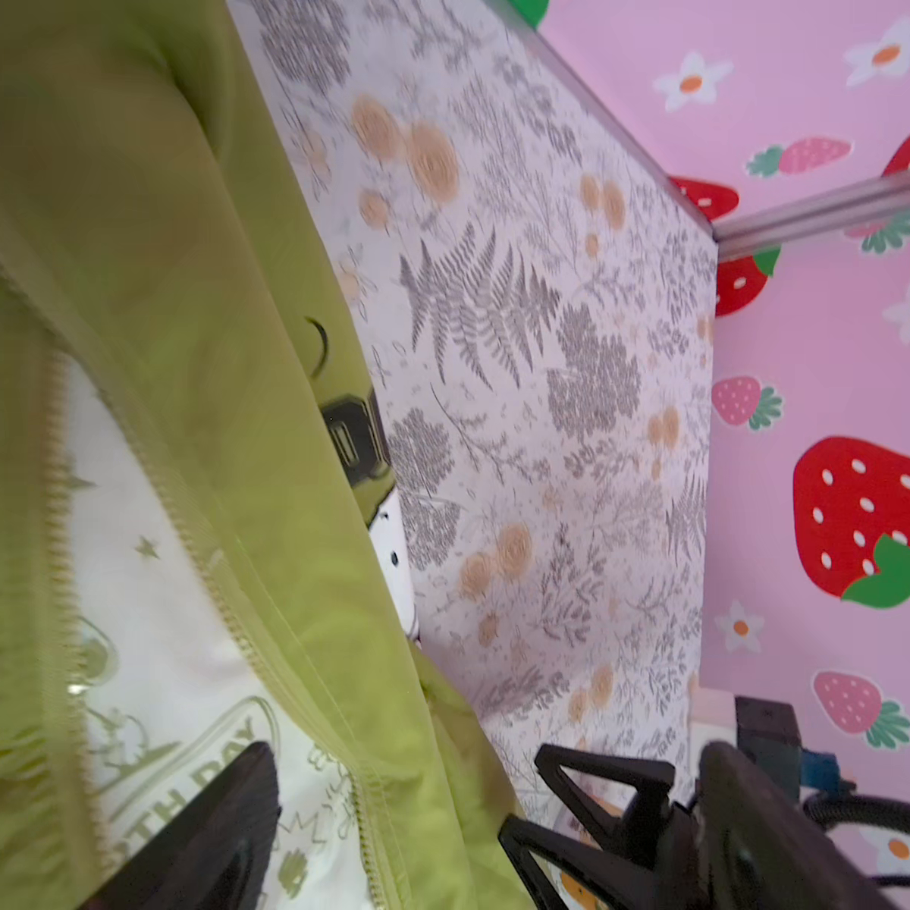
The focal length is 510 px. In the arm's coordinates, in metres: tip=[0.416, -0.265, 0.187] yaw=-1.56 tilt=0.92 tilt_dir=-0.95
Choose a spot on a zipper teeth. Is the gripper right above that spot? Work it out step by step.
Zipper teeth: at (55, 377)
Spot straight below the gripper: (245, 647)
Offset right in the image ≈ -0.046 m
Offset up in the image ≈ 0.078 m
Image right, in the arm's axes = (cos(yaw), sin(yaw)) = (cos(-1.56), sin(-1.56)) = (0.011, -1.000)
Image up, in the arm's axes = (-sin(yaw), cos(yaw)) = (1.000, 0.011)
Move = offset right × image right + offset up × image up = -0.046 × (0.011, -1.000) + 0.078 × (1.000, 0.011) = (0.077, 0.047) m
New position = tip + move = (0.416, -0.265) + (0.077, 0.047) = (0.493, -0.218) m
Distance to move = √(0.077² + 0.047²) = 0.090 m
Lined up (within 0.02 m)? 0.090 ≥ 0.02, so no
